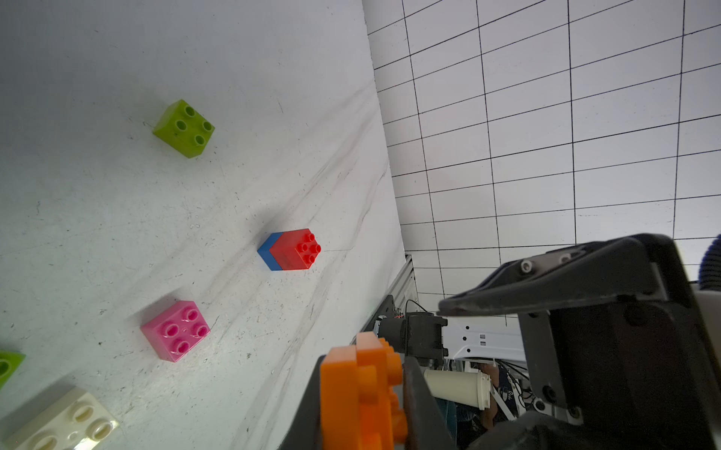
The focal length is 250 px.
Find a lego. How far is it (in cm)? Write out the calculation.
Position in the image: (178, 329)
Edge pixels: (164, 311), (190, 349)
Span in the image = sqrt((190 - 164)**2 + (349 - 311)**2) = 46 px
True span ~ 3.5 cm
Depth = focal length * true span / span in the image = 250 * 3.5 / 46 = 19.0 cm
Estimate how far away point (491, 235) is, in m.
0.685
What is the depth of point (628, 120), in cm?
52.1
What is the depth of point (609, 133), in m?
0.538
